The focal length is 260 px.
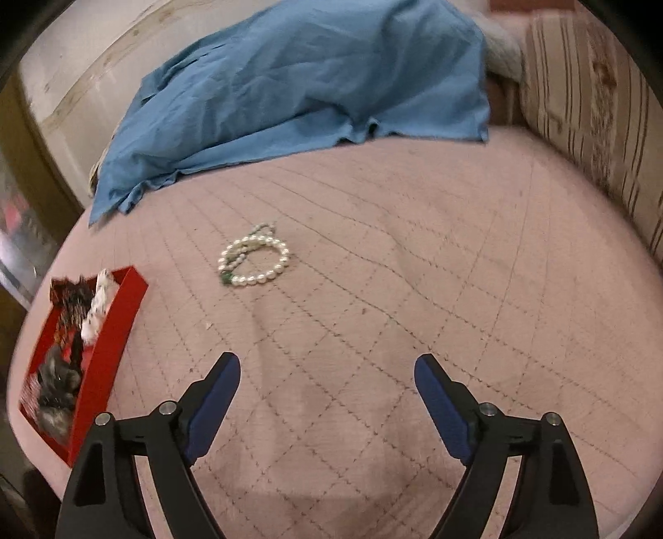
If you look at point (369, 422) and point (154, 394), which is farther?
point (154, 394)

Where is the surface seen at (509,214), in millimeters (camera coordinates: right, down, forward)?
(197, -78, 215)

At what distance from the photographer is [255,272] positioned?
23.3cm

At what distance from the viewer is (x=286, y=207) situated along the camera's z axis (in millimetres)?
286

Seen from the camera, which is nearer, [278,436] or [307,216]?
[278,436]

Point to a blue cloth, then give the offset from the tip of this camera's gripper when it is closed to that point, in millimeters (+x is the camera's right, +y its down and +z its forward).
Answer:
[298,83], offset (-51, -392, 211)

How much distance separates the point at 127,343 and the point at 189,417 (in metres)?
0.22

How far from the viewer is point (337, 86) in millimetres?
341

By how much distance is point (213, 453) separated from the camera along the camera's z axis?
0.13 m

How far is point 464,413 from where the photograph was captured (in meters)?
0.07

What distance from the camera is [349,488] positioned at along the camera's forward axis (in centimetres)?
11.1

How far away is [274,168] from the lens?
1.192ft

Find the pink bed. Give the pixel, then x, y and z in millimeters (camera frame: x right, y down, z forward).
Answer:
(414, 290), at (67, 3, 187)

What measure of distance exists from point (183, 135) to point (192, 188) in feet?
0.46

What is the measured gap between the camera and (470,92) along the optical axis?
0.30 meters

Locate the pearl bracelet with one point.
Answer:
(254, 262)

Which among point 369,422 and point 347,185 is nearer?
point 369,422

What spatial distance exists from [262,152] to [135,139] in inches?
14.49

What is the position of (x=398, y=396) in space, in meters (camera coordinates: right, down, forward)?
(0.044, 0.067, 0.142)

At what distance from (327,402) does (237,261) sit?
0.16 meters
